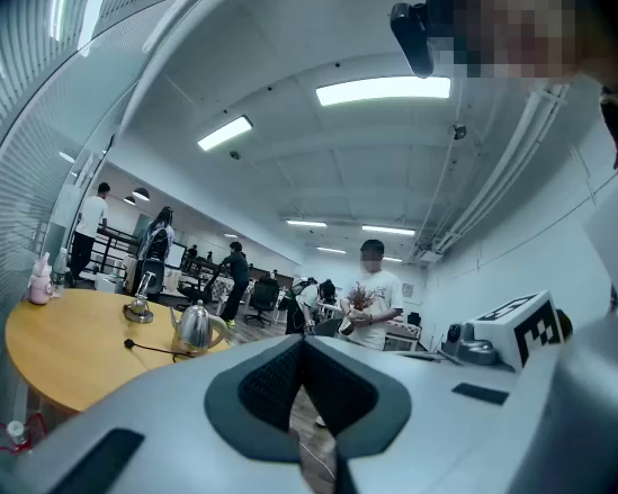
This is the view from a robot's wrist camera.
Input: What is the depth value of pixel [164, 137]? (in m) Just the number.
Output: 2.51
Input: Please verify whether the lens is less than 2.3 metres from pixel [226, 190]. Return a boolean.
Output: false
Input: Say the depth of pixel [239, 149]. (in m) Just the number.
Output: 3.53
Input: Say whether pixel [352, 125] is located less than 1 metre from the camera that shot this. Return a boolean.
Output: false
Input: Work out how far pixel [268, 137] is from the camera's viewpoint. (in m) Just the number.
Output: 3.09
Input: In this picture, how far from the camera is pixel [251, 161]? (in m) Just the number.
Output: 3.93
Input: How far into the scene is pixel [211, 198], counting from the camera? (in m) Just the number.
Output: 3.87
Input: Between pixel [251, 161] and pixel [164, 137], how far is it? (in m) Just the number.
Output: 2.08
